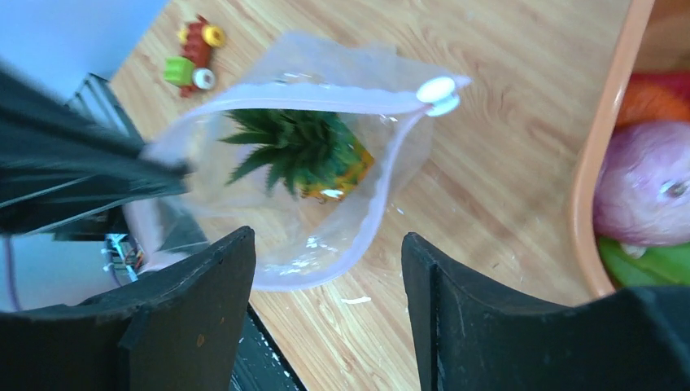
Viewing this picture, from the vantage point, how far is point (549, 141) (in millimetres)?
323

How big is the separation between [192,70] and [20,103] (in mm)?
391

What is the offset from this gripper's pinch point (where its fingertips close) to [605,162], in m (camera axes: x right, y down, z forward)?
(0.165, -0.037, 0.058)

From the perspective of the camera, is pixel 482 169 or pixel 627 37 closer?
pixel 627 37

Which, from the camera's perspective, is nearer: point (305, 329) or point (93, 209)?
point (93, 209)

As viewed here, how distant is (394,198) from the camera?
1.228 ft

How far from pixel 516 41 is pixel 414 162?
6.14 inches

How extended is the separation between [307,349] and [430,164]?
0.244 meters

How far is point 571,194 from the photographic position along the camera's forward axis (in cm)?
17.0

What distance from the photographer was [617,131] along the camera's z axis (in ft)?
0.701

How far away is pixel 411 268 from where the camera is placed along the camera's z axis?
124mm

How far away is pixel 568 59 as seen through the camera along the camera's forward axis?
32.6 cm

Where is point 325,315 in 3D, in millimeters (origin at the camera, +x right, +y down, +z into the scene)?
(-17, 135, 386)

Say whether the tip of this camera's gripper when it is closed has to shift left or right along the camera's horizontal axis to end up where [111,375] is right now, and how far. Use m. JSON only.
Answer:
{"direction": "left", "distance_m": 0.035}

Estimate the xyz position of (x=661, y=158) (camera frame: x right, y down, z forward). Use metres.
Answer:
(0.177, -0.019, 0.192)

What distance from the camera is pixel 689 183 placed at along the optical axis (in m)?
0.187

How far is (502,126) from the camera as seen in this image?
341 mm

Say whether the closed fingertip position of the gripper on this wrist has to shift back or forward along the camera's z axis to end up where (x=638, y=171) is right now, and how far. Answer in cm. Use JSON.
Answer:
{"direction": "forward", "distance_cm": 4.6}

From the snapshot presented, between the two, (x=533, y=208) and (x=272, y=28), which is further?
(x=272, y=28)

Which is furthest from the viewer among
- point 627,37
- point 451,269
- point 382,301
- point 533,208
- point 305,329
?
point 305,329

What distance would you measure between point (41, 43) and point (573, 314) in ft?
2.490

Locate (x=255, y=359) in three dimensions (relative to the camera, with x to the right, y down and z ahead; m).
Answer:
(-0.103, 0.198, 0.413)

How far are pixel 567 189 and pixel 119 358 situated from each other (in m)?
0.352

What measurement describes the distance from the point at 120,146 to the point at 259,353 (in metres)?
0.340

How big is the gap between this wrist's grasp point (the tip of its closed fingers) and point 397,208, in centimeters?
23.1

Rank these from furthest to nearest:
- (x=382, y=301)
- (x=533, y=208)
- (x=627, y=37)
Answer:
1. (x=382, y=301)
2. (x=533, y=208)
3. (x=627, y=37)

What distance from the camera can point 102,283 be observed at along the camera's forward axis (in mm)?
530
